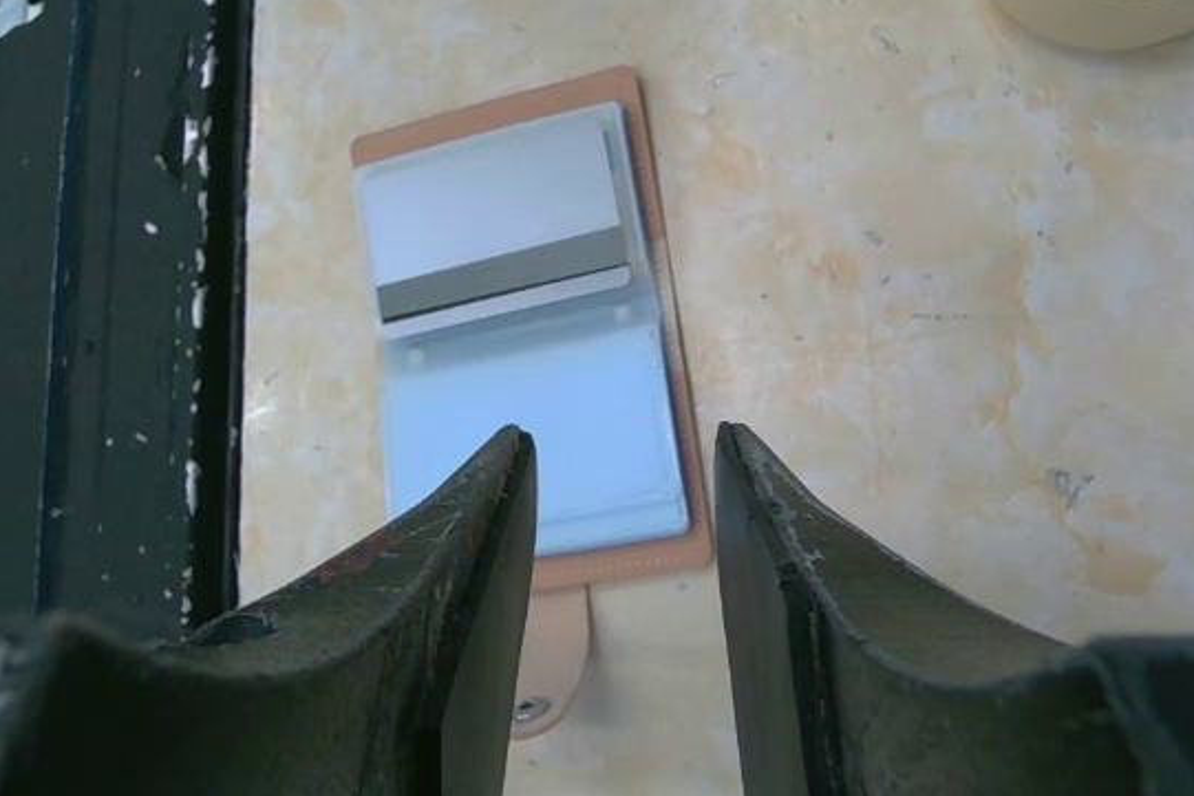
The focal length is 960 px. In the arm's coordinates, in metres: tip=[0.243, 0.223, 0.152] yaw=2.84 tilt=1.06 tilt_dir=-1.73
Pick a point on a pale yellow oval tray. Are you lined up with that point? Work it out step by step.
Pale yellow oval tray: pixel (1100, 18)
Where the gripper would land, going straight down: (746, 466)
Offset right in the image ≈ 0.099 m
Offset up in the image ≈ 0.115 m
Image right, in the arm's axes = (cos(yaw), sin(yaw)) = (cos(2.84), sin(2.84)) = (-0.955, 0.297)
Image up, in the arm's axes = (-sin(yaw), cos(yaw)) = (-0.297, -0.955)
Move = offset right * image right + offset up * image up = 0.099 * (-0.955, 0.297) + 0.115 * (-0.297, -0.955) = (-0.129, -0.080) m
Target = tip + move = (0.243, 0.223) + (-0.129, -0.080) = (0.114, 0.143) m
Distance to move = sqrt((-0.129)^2 + (-0.080)^2) = 0.152 m
Lined up (within 0.02 m)? 0.152 >= 0.02, so no
